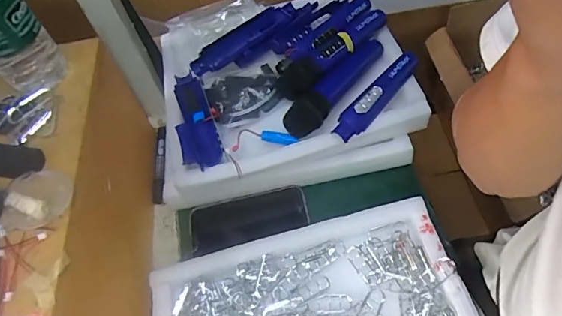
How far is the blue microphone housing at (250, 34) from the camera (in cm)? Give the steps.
Opposite edges: (192, 71), (293, 6)
Physical span ~ 18.7 cm
Apparent span = sqrt((293 - 192)**2 + (71 - 6)**2) = 120 px
Focal length ~ 440 px
Distance from the camera = focal length * physical span / apparent span = 440 * 18.7 / 120 = 68.6 cm
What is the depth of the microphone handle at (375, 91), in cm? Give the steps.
Opposite edges: (416, 57), (338, 136)
Physical span ~ 15.2 cm
Apparent span = sqrt((416 - 338)**2 + (136 - 57)**2) = 111 px
Distance from the camera = focal length * physical span / apparent span = 440 * 15.2 / 111 = 60.3 cm
